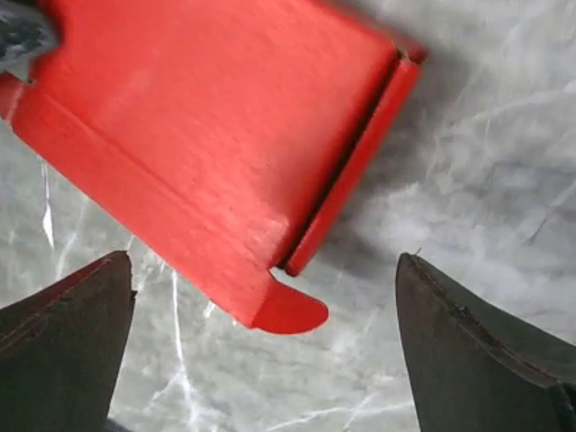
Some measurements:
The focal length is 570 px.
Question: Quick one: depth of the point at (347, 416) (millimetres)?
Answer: That's 237 mm.

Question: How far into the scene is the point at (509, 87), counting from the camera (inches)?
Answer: 6.3 in from the camera.

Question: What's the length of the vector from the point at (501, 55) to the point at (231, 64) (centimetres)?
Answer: That's roughly 7.7 cm.

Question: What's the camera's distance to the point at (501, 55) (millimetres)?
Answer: It's about 157 mm away.

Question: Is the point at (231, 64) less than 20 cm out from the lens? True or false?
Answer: true

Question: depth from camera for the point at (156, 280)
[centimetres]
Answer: About 26.3 cm from the camera.

